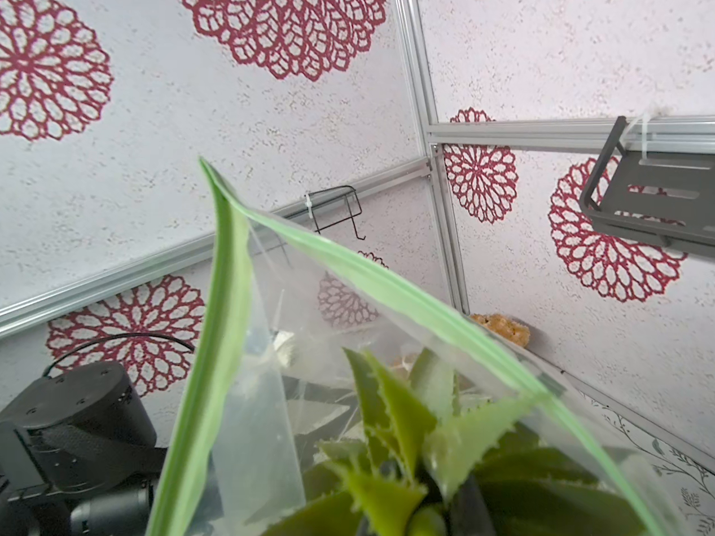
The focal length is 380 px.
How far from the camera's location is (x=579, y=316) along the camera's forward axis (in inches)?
23.88

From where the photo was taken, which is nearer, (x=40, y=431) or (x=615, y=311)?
(x=40, y=431)

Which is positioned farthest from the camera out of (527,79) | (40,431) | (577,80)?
(527,79)

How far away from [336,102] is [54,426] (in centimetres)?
60.3

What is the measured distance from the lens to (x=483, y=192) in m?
0.72

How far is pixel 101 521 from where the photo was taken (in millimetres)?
259

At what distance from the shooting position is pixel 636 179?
38.2 centimetres

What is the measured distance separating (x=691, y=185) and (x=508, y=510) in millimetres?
418

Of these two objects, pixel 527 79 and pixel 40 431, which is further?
pixel 527 79

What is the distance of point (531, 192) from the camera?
23.80 inches

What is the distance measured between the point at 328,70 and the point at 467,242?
1.399 feet

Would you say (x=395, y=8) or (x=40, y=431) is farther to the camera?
(x=395, y=8)

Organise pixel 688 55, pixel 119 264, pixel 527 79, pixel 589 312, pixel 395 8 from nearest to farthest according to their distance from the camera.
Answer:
pixel 688 55 < pixel 527 79 < pixel 589 312 < pixel 119 264 < pixel 395 8

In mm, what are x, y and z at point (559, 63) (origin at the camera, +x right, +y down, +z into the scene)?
(274, -259, 471)

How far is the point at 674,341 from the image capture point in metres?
0.46

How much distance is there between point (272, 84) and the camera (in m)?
0.66

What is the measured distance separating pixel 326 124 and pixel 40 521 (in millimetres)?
603

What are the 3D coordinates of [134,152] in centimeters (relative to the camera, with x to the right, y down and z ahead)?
(-31.2, -15.5, 61.6)

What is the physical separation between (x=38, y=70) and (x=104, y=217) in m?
0.18

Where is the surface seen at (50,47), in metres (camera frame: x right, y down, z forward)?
(-0.375, -0.258, 0.556)

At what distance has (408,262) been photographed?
0.86m

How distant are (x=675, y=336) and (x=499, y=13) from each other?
0.50m

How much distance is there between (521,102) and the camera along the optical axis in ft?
1.82
